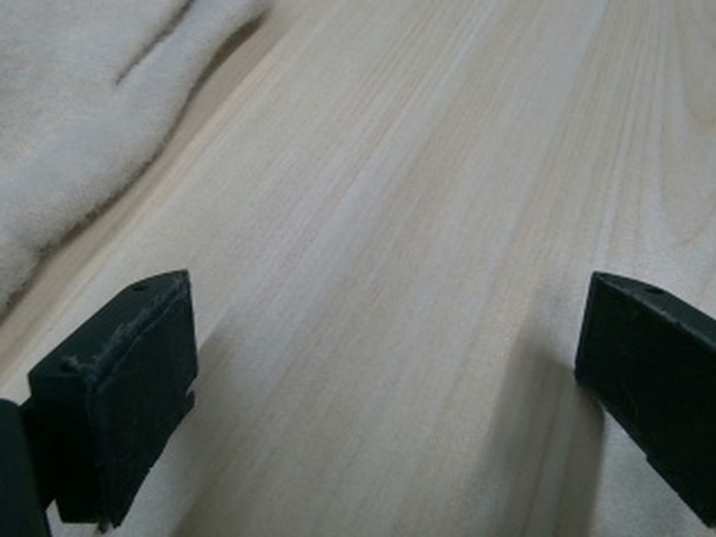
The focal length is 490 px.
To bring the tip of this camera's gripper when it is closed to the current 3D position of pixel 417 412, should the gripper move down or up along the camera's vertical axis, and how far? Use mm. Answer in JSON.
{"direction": "down", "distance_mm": 22}

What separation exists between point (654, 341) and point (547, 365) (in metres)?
0.036

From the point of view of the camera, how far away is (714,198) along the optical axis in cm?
12.9

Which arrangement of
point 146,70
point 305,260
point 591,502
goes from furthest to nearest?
point 146,70, point 305,260, point 591,502

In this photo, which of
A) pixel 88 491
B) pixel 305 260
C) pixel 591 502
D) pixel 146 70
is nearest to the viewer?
pixel 88 491

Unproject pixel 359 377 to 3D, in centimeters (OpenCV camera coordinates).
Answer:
(0.0, 2.3, 10.3)

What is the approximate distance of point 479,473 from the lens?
0.313ft

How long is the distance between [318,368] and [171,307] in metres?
0.036

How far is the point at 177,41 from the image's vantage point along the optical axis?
0.490ft

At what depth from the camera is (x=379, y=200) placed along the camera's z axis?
0.408 feet

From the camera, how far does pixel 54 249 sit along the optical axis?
11.4 centimetres

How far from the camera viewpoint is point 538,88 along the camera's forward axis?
5.72 inches

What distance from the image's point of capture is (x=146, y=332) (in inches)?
2.84

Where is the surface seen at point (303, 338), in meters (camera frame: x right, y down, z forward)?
(-0.012, 0.015, 0.106)

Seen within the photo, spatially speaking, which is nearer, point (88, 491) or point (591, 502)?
point (88, 491)

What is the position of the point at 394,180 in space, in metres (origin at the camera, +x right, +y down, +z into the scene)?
(0.010, -0.023, 0.128)

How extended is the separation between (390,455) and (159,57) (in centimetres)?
13.2

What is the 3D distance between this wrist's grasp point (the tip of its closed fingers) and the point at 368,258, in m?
0.011

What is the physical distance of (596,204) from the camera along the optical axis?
126 millimetres

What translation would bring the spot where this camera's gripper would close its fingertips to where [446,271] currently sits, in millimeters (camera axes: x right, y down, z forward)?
(14, -7, 2)

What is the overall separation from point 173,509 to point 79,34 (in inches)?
5.65

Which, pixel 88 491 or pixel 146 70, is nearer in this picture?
pixel 88 491

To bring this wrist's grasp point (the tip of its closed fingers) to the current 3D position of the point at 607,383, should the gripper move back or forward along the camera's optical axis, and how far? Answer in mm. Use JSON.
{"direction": "back", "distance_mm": 31}

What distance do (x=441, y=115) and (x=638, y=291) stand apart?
0.262 feet

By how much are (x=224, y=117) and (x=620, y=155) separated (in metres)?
0.110

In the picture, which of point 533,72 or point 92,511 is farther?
point 533,72

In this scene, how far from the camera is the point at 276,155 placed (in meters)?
0.130
